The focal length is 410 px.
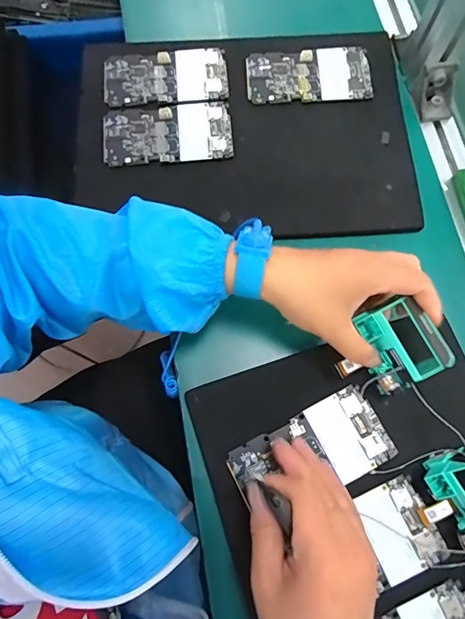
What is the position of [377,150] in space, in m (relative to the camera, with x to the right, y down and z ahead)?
(0.151, -0.166, 0.423)

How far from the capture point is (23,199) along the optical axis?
0.316 metres

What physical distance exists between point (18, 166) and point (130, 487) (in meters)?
0.438

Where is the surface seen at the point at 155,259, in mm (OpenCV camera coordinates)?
(-55, -36, 294)

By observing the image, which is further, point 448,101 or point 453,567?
point 448,101

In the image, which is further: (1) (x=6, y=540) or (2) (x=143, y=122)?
(2) (x=143, y=122)

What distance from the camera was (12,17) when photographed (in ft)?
2.034

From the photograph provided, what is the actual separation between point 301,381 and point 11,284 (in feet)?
0.793

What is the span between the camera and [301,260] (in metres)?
0.300

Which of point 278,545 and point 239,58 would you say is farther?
point 239,58

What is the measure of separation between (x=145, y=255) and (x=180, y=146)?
0.593ft

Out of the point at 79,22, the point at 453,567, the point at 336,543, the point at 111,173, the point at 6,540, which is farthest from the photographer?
the point at 79,22

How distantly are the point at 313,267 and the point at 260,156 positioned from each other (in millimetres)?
179

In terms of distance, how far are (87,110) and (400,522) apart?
492 mm

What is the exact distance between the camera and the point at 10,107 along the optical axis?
1.465 ft

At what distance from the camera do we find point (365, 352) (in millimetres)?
314

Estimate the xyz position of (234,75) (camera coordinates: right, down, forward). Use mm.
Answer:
(2, -257, 446)

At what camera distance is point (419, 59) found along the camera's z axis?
0.419m

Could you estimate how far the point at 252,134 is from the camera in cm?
42.6

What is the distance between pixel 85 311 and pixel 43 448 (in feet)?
0.378

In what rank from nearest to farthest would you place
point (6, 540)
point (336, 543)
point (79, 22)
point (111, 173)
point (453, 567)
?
point (6, 540) < point (336, 543) < point (453, 567) < point (111, 173) < point (79, 22)

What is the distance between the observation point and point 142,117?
432mm

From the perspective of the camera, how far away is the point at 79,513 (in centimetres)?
21.6
